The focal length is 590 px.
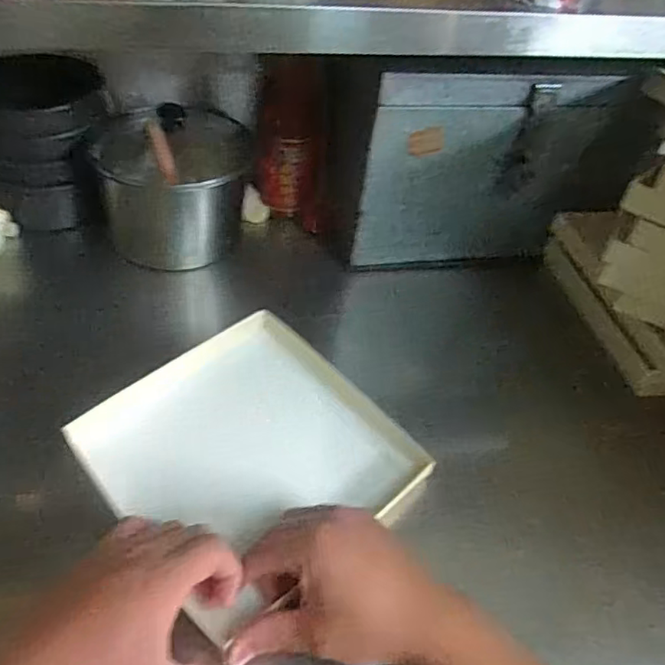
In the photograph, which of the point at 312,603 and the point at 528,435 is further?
the point at 528,435

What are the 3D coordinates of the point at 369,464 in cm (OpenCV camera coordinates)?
(3.1, 11.3, 54.0)

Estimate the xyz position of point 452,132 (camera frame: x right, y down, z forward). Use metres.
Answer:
(0.125, -0.212, 0.619)

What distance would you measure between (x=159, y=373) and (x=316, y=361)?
0.152 metres

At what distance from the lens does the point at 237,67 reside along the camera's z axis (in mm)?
692

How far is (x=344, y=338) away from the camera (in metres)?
0.779

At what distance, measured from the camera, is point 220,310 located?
31.73 inches

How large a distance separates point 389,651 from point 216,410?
25.1 centimetres

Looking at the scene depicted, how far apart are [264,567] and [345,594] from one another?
0.190ft

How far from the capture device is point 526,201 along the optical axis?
69.9 centimetres

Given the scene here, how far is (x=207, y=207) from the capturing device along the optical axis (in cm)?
68.3

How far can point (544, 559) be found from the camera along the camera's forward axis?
0.566m

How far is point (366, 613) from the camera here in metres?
0.388

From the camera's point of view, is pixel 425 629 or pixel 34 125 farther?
pixel 34 125

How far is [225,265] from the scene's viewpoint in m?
0.785

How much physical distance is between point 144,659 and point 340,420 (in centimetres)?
26.1

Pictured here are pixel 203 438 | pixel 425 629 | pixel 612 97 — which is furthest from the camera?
pixel 612 97

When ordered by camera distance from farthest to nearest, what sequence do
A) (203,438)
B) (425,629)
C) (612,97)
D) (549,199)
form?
(549,199) → (612,97) → (203,438) → (425,629)

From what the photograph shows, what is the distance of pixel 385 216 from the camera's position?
67.8 cm

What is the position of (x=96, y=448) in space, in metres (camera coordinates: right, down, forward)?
(-0.195, 0.095, 0.487)

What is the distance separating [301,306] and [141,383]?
31.1 cm

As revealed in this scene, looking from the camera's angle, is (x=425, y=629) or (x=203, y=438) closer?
(x=425, y=629)

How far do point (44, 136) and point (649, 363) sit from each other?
699mm
